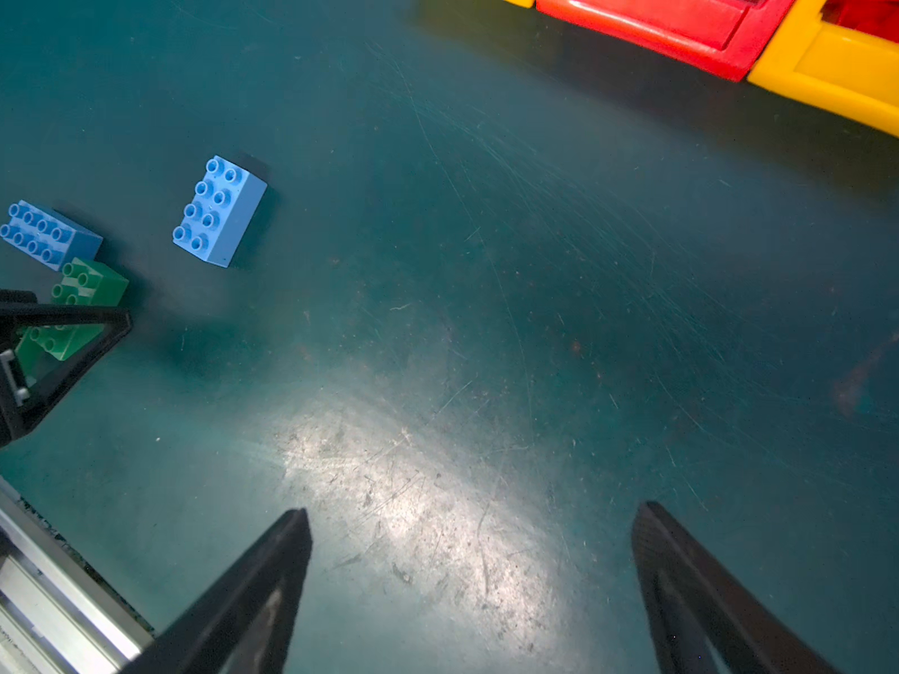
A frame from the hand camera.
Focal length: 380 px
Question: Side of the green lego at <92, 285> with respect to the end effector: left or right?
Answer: left

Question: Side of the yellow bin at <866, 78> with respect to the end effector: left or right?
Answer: right

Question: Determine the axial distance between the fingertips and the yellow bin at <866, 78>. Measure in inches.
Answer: about 5.4 in

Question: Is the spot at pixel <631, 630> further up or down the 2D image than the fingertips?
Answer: down

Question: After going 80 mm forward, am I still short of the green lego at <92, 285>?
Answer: yes

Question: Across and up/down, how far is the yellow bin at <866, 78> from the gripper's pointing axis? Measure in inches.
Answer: 7.5 in to the right and 3.9 in up

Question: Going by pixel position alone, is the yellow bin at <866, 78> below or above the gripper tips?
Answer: above

